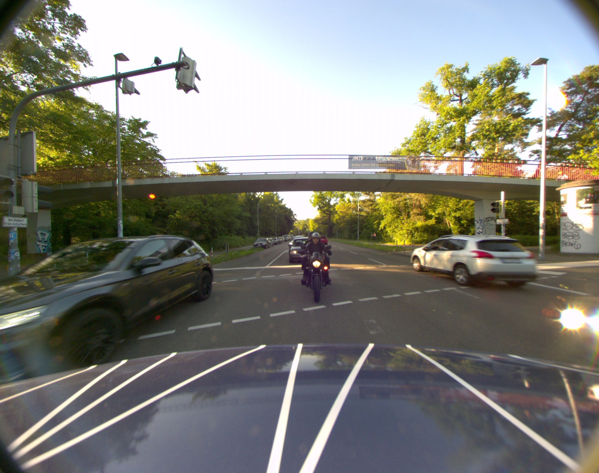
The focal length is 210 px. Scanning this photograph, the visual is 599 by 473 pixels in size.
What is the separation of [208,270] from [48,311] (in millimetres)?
3360

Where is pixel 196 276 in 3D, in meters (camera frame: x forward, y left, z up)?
(4.89, 2.41, -0.88)

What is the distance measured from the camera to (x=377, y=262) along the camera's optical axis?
505 inches

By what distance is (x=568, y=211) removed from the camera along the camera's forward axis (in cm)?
1161

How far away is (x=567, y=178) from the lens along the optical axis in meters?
16.8

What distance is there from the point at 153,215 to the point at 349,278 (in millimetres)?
37761

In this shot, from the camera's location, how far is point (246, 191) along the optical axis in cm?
1656

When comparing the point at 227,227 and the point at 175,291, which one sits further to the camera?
the point at 227,227

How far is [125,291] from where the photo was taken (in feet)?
9.89

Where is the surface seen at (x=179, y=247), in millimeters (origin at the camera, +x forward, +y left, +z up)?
(4825, 2775, -204)

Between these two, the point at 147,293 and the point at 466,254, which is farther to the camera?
the point at 466,254

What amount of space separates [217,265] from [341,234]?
6522cm

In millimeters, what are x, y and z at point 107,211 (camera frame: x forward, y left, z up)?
(25012, 22946, 3248)

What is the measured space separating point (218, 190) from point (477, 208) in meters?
20.0

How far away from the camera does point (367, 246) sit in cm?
2555

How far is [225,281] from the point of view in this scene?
324 inches

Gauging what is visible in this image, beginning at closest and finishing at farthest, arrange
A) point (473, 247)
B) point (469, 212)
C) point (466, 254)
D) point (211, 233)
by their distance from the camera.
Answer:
point (473, 247), point (466, 254), point (211, 233), point (469, 212)

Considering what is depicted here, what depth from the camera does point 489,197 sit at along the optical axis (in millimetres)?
15701

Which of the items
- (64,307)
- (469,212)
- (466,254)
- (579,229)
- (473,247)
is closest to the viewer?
(64,307)

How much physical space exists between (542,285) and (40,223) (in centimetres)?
2808

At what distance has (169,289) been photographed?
3951 millimetres

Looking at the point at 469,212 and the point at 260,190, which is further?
the point at 469,212

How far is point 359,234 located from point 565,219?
3402 cm
